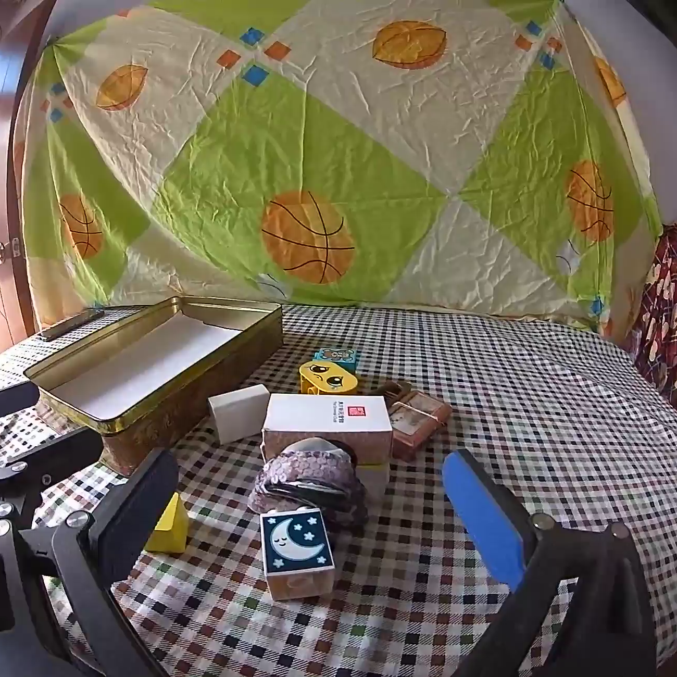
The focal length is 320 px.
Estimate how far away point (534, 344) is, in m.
0.404
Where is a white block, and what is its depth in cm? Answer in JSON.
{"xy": [238, 412], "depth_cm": 23.8}
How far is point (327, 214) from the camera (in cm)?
47.6
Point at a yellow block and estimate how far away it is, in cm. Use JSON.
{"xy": [168, 537], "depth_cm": 14.7}
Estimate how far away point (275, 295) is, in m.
0.576
